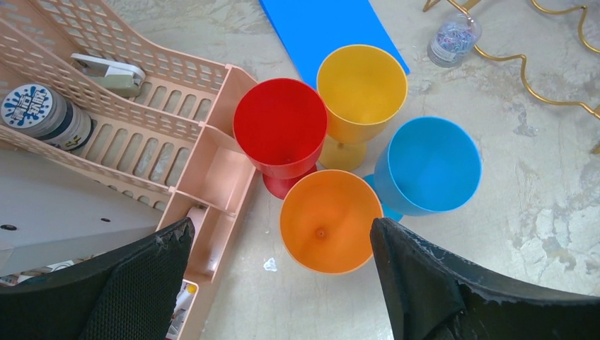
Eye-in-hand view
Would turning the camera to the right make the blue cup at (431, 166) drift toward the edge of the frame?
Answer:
No.
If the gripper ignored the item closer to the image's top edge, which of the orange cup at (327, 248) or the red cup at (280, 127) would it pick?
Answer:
The orange cup.
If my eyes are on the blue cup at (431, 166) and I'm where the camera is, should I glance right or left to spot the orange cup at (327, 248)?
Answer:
Left.
